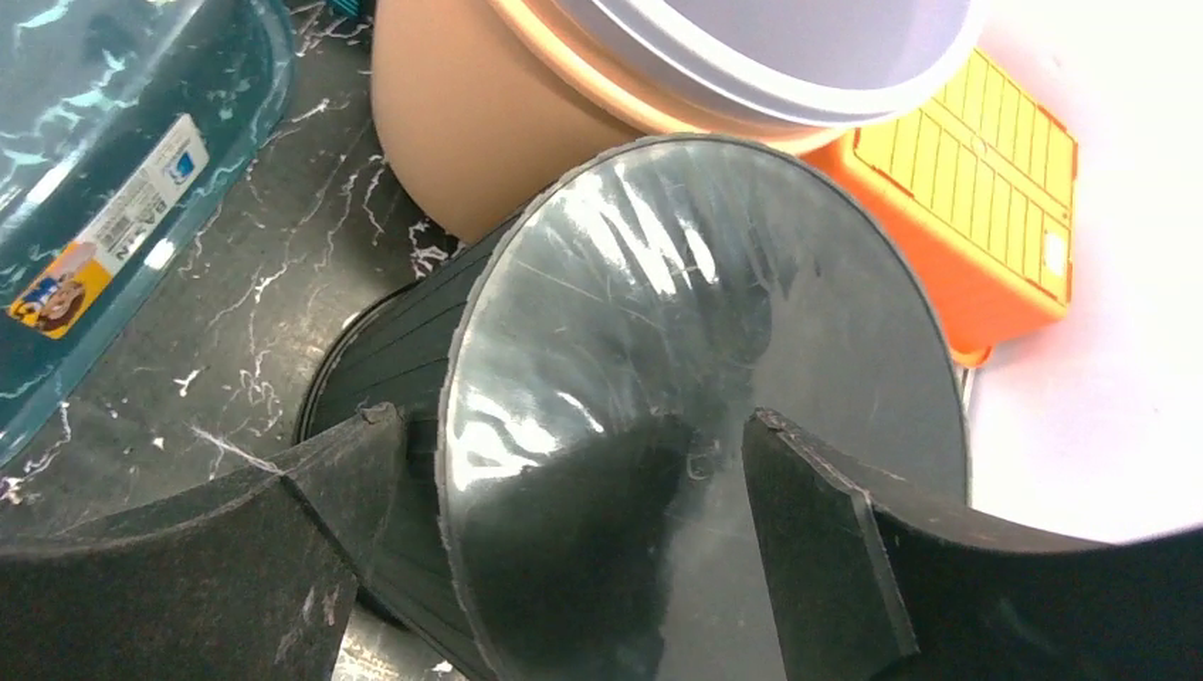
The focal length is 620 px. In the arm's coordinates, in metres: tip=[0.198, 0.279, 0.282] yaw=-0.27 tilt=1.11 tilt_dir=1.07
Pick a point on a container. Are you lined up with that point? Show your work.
Container: at (511, 92)
Going straight down, the gripper lands at: (570, 419)
Offset right in the picture ≈ 0.005 m, after correcting for the viewing angle (in raw pixels, the point is left of the landing spot)
Offset up in the picture ≈ 0.132 m
Picture right, in the arm's axes = (cos(yaw), sin(yaw)) = (cos(-0.27), sin(-0.27)) = (0.964, -0.267)
Picture up, in the arm's axes = (-sin(yaw), cos(yaw)) = (0.267, 0.964)
Move = offset right × picture right + offset up × picture up = 0.005 × (0.964, -0.267) + 0.132 × (0.267, 0.964) = (0.040, 0.126) m
Goal = tip + move = (0.198, 0.279) + (0.040, 0.126) = (0.238, 0.405) m
Length of the move = √(0.040² + 0.126²) = 0.132 m
Lined up (within 0.02 m)? 0.132 ≥ 0.02, so no
